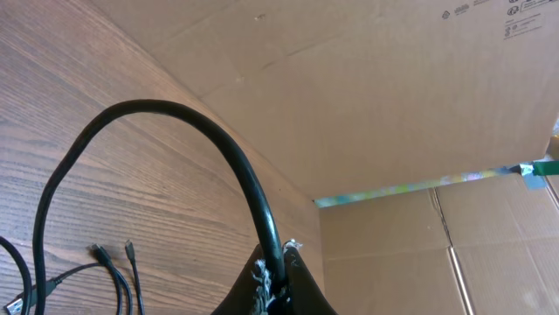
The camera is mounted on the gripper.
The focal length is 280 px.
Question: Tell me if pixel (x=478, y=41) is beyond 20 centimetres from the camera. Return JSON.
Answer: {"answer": true}

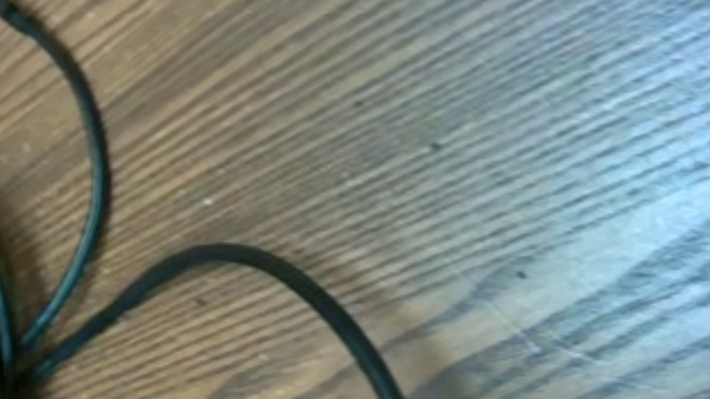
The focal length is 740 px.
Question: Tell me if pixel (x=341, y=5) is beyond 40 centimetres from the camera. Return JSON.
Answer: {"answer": false}

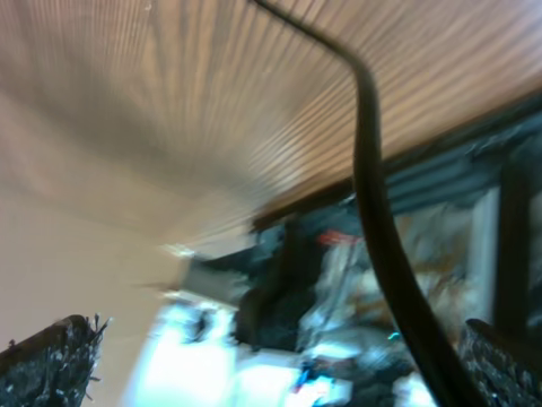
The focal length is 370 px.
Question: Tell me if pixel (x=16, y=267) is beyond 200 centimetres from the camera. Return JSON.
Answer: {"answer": false}

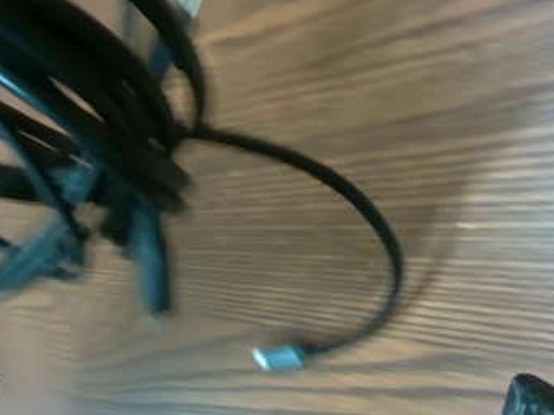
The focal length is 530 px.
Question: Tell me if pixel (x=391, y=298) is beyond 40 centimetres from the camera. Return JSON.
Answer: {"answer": false}

